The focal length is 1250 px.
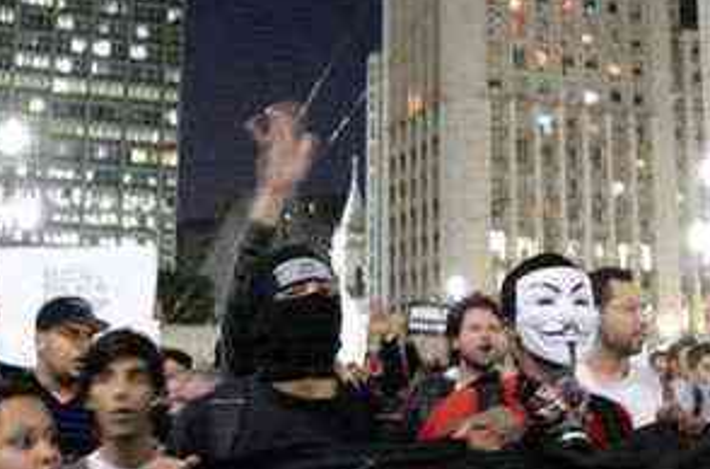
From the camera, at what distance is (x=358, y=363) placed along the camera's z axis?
16.5m

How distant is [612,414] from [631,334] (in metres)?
0.91

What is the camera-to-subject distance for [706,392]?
9332 millimetres

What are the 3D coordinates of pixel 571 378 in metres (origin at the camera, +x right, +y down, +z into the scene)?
(0.86, 0.57, 5.00)

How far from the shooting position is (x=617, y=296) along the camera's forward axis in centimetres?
594

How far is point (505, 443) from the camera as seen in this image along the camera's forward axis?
4.32m

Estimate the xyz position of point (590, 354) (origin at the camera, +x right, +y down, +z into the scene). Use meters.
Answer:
(1.17, 0.59, 6.21)

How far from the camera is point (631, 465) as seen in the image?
4.23m

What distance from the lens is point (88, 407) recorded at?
5440 mm

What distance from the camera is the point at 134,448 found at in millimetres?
4782

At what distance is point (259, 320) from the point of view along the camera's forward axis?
4.73 m

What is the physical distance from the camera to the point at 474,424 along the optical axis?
431cm

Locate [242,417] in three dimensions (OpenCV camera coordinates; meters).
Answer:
(-0.39, 0.64, 4.44)

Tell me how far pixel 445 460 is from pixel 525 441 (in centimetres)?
44
